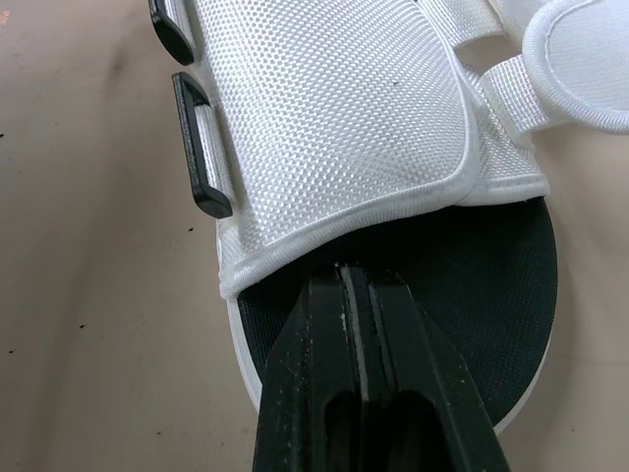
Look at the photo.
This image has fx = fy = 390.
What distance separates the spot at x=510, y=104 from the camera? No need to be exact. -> 4 in
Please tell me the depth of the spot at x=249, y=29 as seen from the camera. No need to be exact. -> 4 in
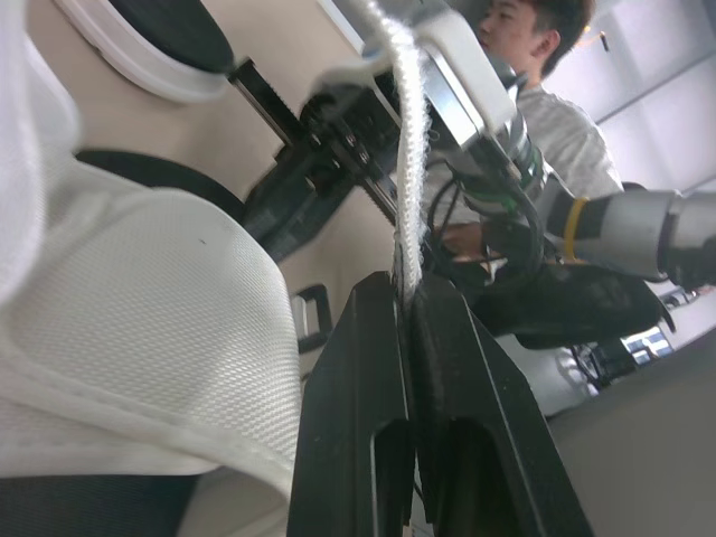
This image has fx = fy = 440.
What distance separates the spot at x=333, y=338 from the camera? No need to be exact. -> 3 in
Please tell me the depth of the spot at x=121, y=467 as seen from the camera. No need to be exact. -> 3 in
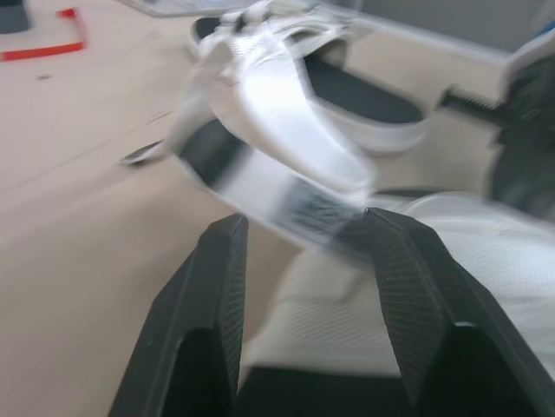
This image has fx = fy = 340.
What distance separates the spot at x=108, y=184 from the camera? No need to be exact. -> 8 in
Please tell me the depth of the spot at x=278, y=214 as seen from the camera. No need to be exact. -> 4 in
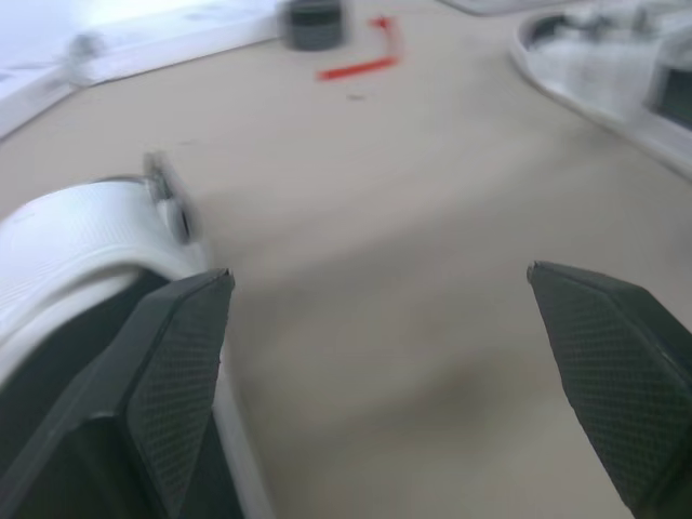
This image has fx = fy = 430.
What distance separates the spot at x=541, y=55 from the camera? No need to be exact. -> 12 in
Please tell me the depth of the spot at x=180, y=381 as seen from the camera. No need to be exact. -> 3 in
